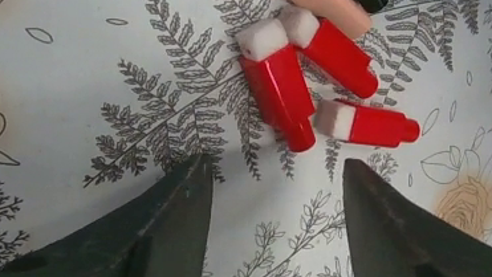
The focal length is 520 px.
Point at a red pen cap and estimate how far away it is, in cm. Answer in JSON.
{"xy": [318, 39], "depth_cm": 15.0}
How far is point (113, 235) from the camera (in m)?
0.088
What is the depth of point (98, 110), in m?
0.132
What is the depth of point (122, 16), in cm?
13.0
